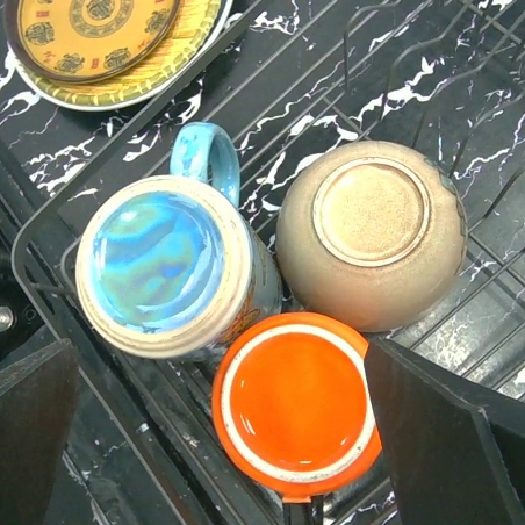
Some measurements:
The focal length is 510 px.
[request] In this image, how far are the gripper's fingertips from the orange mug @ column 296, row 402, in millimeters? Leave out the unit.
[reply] 90
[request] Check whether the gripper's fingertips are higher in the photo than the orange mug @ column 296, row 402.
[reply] yep
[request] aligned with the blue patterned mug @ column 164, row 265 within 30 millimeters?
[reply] nope
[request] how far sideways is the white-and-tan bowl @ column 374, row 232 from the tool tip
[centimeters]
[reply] right 7.6
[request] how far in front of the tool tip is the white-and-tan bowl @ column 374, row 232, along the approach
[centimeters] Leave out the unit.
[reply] 10.1
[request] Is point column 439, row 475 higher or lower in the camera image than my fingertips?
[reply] lower
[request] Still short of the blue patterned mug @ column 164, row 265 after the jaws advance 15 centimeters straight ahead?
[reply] nope
